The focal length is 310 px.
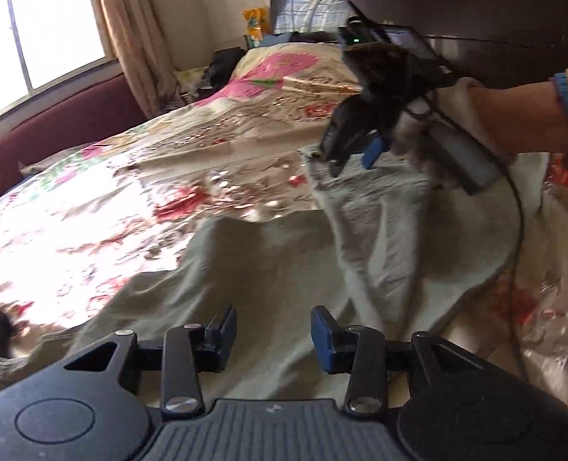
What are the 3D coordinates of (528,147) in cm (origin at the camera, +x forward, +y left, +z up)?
(16.9, -17.5, 6.0)

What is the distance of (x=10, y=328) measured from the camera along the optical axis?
234 millimetres

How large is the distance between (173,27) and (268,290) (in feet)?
7.469

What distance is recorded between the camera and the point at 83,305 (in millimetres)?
264

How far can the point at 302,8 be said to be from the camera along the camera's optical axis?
1152 millimetres

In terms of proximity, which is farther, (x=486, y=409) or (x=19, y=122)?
(x=19, y=122)

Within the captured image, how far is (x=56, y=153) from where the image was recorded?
1.518 meters

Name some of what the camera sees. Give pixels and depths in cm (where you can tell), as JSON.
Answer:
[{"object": "window", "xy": [18, 27]}, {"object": "floral bedspread", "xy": [111, 199], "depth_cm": 49.3}, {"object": "cable", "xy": [519, 241]}]

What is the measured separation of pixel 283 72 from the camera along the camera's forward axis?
0.900 metres

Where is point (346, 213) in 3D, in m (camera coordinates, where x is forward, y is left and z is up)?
(0.300, -0.060, 0.017)

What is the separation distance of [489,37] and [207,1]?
197.9 centimetres

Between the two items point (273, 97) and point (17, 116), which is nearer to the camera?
point (273, 97)

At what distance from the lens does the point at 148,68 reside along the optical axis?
1772mm

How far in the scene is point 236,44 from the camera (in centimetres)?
180.7

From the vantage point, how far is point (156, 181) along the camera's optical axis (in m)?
0.515

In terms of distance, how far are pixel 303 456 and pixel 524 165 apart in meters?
0.461

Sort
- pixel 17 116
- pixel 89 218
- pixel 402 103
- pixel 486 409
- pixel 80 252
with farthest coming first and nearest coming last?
1. pixel 17 116
2. pixel 89 218
3. pixel 80 252
4. pixel 402 103
5. pixel 486 409

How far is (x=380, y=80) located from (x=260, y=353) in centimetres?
21.0
